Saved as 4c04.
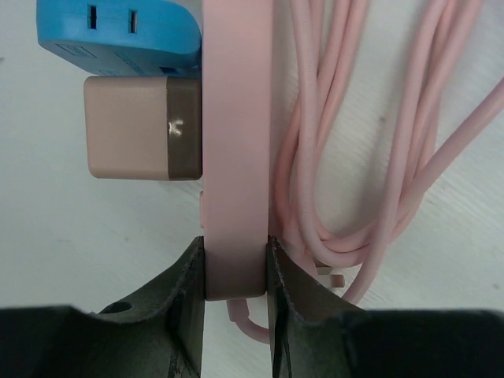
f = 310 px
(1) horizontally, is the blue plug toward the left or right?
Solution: Left
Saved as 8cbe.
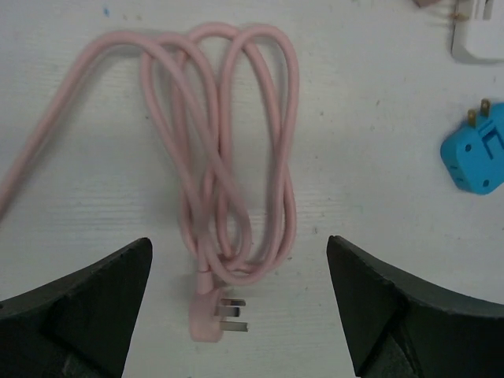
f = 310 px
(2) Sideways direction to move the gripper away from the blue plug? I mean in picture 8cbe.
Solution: Left
